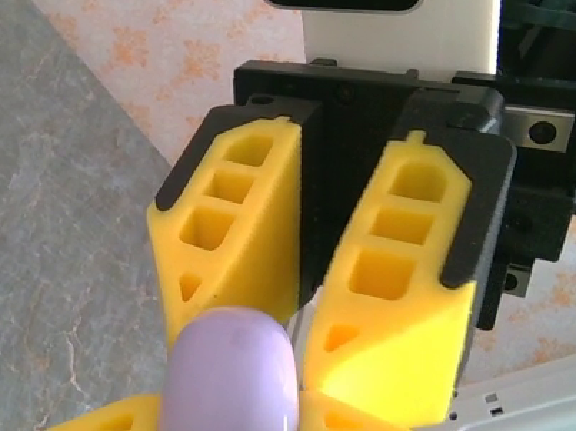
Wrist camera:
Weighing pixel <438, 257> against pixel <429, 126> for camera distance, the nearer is pixel <438, 257>.
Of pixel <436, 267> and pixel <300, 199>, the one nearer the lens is pixel <436, 267>.
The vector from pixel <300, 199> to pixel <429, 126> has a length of 4 cm.
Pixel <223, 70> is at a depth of 68 cm.
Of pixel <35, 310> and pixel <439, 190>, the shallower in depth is pixel <439, 190>.
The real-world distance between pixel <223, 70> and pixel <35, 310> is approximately 39 cm.
